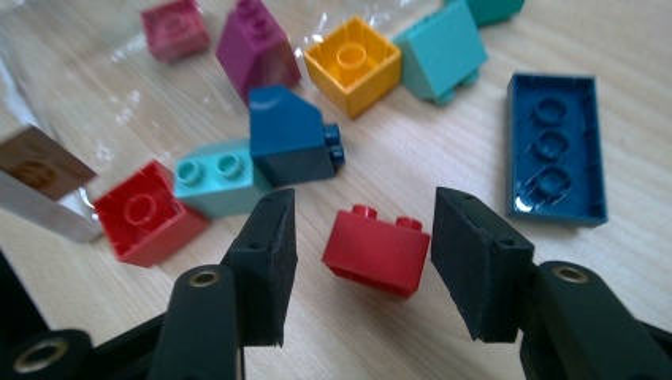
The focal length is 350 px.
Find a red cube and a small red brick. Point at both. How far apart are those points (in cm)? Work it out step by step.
Red cube: pixel (143, 209), depth ≈ 14.3 cm
Small red brick: pixel (378, 250), depth ≈ 11.0 cm
Gap in the image plane ≈ 9.4 cm
Depth gap = 14.3 - 11.0 = 3.3 cm
Total distance = √(gap in the image plane² + depth gap²) = √(9.4² + 3.3²) = 10.0 cm
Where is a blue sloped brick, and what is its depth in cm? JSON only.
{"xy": [289, 143], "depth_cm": 13.0}
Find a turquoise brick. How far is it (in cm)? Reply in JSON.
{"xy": [217, 186], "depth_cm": 13.1}
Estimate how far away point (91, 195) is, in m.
0.170
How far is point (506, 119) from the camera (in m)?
0.155
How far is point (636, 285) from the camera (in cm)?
12.4
